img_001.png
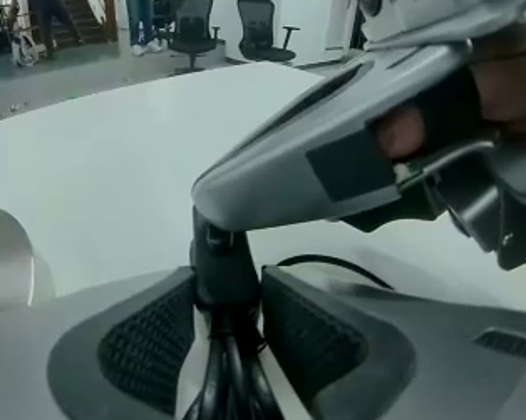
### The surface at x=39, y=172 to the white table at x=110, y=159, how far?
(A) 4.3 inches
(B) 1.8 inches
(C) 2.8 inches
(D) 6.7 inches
C

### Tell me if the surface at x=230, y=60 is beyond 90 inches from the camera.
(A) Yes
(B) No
A

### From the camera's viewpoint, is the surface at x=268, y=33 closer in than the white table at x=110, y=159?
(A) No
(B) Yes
A

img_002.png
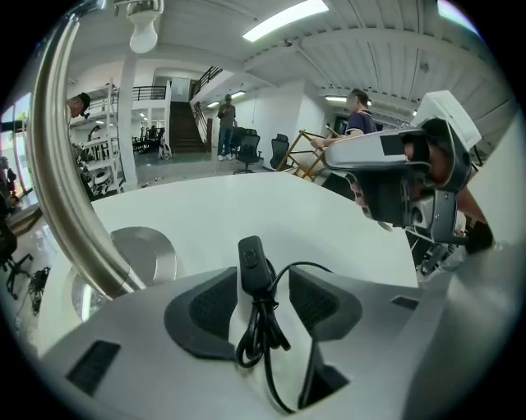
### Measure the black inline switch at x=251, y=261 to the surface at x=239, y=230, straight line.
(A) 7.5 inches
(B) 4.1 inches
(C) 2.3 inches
B

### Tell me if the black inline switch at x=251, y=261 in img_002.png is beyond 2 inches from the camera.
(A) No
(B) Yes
B

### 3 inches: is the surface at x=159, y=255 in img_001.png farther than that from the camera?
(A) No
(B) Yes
B

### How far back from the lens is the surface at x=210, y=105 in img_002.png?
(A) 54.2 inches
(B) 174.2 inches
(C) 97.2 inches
B

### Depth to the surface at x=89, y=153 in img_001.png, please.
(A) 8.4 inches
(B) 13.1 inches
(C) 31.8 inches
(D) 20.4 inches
A

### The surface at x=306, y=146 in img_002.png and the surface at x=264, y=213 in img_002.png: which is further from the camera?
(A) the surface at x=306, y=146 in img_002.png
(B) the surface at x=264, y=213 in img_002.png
A

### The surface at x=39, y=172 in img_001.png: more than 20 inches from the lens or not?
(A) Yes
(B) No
B

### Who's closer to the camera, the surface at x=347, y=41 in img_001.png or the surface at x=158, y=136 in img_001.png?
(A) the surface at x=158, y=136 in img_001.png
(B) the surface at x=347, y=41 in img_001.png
A

